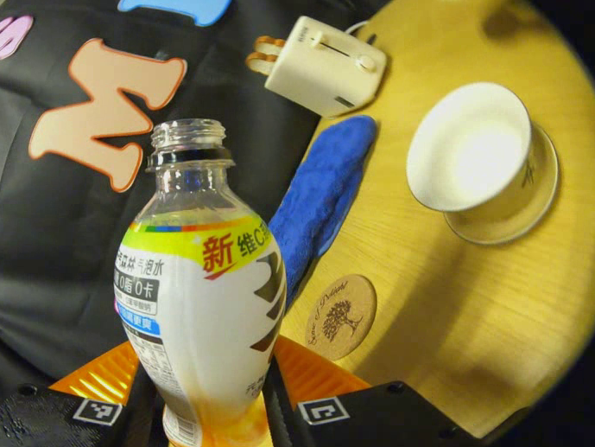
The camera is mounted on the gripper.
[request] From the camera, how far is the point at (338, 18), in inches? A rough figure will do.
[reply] 24 in
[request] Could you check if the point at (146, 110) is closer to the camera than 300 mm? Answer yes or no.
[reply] no
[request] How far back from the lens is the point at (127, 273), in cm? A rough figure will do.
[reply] 7 cm
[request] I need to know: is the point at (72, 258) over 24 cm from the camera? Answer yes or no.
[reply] yes
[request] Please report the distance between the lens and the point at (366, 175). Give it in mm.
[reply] 365 mm
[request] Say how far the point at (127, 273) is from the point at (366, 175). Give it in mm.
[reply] 341 mm
